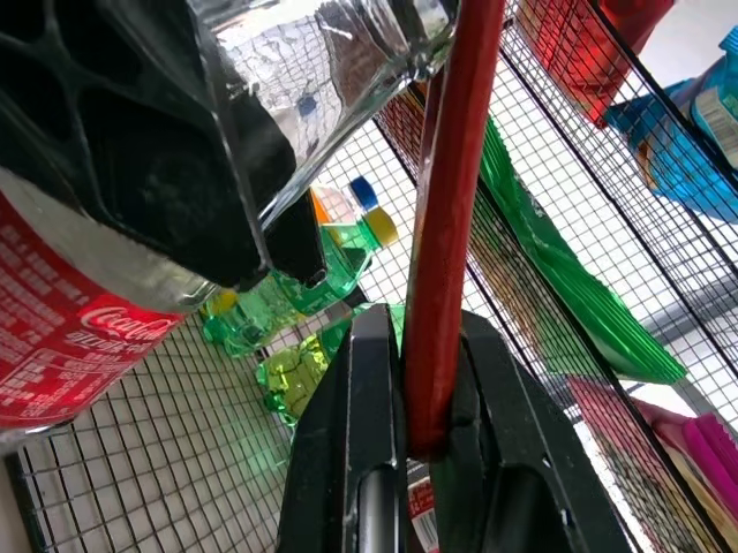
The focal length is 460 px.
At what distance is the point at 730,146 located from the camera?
0.249m

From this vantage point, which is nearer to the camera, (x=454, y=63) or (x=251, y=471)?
(x=454, y=63)

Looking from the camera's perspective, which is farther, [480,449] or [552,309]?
[552,309]

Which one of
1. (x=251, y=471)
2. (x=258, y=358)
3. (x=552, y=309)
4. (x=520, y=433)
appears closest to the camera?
(x=520, y=433)

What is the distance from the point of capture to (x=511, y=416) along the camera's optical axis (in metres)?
0.063

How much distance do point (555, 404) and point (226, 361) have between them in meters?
0.309

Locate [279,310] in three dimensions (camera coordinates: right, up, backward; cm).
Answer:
(-6.0, -2.6, -32.7)

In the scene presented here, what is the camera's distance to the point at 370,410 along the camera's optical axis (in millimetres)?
64

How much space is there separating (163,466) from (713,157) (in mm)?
348

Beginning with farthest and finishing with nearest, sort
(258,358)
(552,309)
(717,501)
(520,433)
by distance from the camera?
(258,358), (552,309), (717,501), (520,433)

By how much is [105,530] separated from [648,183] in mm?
405

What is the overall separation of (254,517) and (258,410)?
9.3cm

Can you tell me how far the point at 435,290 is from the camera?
63 mm

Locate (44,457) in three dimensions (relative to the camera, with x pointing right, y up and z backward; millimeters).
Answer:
(-117, -68, -163)

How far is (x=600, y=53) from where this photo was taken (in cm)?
32.5

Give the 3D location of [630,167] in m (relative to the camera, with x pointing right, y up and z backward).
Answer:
(0.217, 0.086, -0.365)

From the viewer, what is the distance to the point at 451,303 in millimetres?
63

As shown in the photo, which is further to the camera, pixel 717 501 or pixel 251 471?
pixel 251 471

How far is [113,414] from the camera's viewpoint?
20.7cm

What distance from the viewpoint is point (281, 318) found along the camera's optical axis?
330 mm

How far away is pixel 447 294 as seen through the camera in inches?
2.46

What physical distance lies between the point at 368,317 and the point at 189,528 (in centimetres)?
18.9

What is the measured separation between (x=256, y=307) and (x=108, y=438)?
0.476ft
